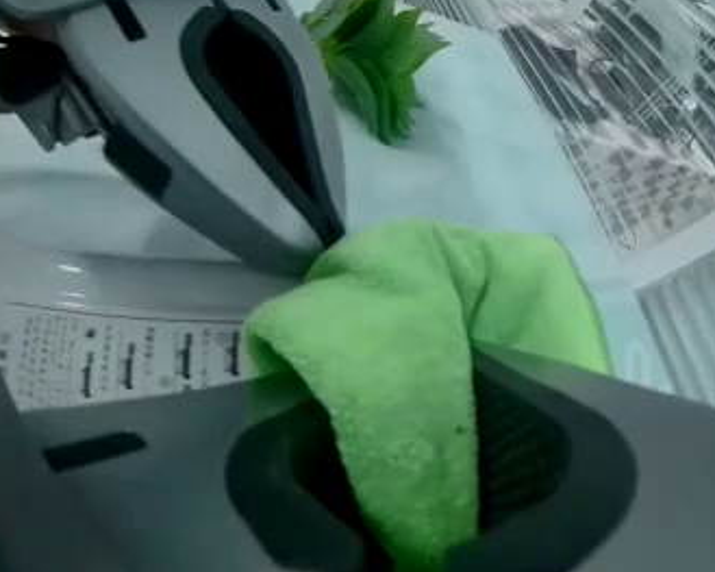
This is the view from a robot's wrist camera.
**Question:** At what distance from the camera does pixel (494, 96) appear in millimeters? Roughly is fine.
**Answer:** 344mm

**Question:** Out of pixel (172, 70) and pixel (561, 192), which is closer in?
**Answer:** Pixel (172, 70)

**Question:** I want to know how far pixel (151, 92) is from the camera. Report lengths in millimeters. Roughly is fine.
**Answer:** 70mm

